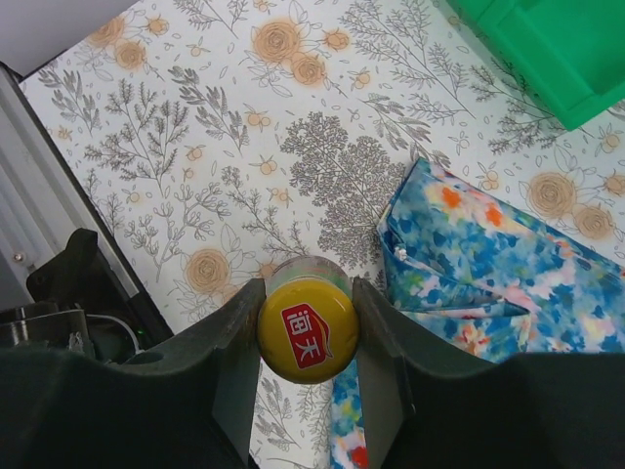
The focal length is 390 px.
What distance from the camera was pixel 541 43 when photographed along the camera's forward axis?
29.2 centimetres

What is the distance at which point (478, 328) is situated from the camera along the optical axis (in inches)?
10.60

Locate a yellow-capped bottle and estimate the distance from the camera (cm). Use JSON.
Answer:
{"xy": [308, 330], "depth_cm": 11.9}

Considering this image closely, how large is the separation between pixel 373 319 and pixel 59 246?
1.159 feet

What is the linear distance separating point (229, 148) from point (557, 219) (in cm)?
29.1

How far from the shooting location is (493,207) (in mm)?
308

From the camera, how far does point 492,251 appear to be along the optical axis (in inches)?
12.24

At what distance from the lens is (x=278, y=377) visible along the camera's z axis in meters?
0.32

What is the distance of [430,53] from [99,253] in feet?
1.15

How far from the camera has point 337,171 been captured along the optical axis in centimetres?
33.8

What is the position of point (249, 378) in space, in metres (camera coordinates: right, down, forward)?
(-0.017, 0.037, 0.102)

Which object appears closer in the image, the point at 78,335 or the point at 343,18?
the point at 78,335

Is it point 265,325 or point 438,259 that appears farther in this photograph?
point 438,259

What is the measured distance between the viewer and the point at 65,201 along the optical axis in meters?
0.35

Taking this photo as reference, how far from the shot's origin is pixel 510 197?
326 millimetres

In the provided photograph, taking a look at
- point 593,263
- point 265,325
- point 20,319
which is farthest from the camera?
point 593,263

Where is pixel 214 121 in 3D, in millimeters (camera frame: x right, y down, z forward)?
(-90, -107, 350)

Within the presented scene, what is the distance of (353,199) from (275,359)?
0.757ft
